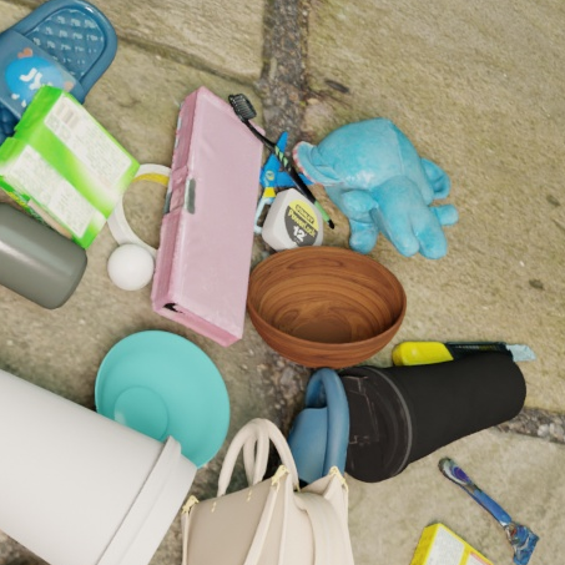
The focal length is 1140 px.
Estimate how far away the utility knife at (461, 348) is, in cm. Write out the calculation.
Edge pixels: (390, 353), (534, 353)
Physical size parallel to the image plane ≈ 15.1 cm
Size in pixels = 534 - 390 = 144 px
Depth = focal length · physical size / size in pixels = 1140 · 15.1 / 144 = 119.5 cm
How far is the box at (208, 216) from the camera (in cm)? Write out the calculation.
Edge pixels: (221, 98), (195, 331)
Physical size parallel to the image plane ≈ 21.1 cm
Size in pixels = √((221 - 195)² + (331 - 98)²) = 234 px
Depth = focal length · physical size / size in pixels = 1140 · 21.1 / 234 = 102.8 cm
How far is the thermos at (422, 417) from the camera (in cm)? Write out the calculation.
Edge pixels: (349, 424), (523, 406)
Physical size parallel to the image plane ≈ 16.8 cm
Size in pixels = √((523 - 349)² + (424 - 406)²) = 175 px
Depth = focal length · physical size / size in pixels = 1140 · 16.8 / 175 = 109.4 cm
